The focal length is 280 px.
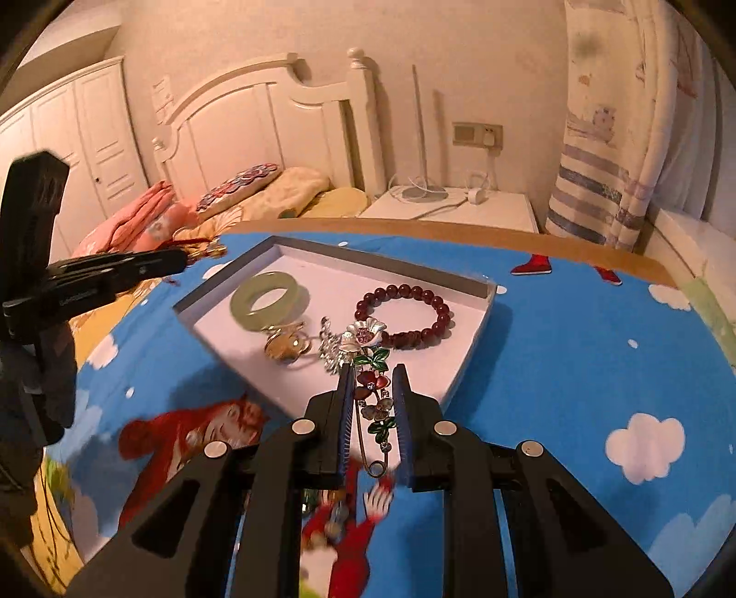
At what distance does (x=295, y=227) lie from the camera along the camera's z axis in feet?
1.474

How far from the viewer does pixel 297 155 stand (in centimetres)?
105.0

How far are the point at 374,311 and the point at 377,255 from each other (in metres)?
0.059

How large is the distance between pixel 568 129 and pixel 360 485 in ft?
2.641

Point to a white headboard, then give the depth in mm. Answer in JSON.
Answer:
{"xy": [267, 120], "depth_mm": 970}

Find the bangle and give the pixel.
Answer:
[269,299]

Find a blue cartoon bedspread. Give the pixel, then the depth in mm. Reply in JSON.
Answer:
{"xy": [575, 368], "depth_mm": 178}

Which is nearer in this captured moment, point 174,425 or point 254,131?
point 174,425

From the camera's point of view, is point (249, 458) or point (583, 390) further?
point (583, 390)

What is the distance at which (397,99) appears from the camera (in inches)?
31.60

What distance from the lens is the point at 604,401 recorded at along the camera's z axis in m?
0.149

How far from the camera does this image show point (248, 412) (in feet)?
0.637

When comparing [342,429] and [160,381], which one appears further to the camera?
[160,381]

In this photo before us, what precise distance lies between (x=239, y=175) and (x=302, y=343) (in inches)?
41.16

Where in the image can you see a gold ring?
(288, 345)

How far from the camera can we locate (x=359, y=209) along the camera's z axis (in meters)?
0.903

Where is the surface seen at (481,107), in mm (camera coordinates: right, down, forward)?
(367, -649, 715)

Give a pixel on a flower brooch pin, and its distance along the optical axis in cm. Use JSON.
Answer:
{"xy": [374, 368], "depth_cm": 12.5}

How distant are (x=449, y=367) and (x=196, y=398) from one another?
217mm

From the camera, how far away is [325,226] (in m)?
0.433

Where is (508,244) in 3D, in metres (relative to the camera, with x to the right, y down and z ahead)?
(0.175, -0.076, 0.323)

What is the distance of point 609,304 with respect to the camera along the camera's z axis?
0.712 ft
